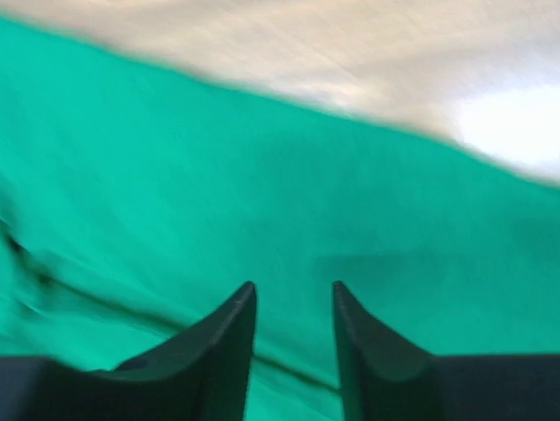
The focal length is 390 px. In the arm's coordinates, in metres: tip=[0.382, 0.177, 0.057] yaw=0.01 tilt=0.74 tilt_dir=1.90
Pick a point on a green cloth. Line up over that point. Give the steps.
Green cloth: pixel (150, 187)
Spot straight below the gripper: (320, 264)
Error right in the image ≈ -0.093 m
Error up in the image ≈ 0.037 m
Image right, in the arm's axes = (cos(yaw), sin(yaw)) = (cos(0.01), sin(0.01)) = (1.000, 0.010)
Image up, in the arm's axes = (-sin(yaw), cos(yaw)) = (-0.010, 1.000)
Move = error right * image right + error up * image up = -0.093 * (1.000, 0.010) + 0.037 * (-0.010, 1.000) = (-0.093, 0.036) m
Goal = tip + move = (0.382, 0.177) + (-0.093, 0.036) = (0.289, 0.213) m
Length of the move = sqrt((-0.093)^2 + 0.036^2) = 0.100 m
Lined up before the move (within 0.02 m)? 0.100 >= 0.02, so no
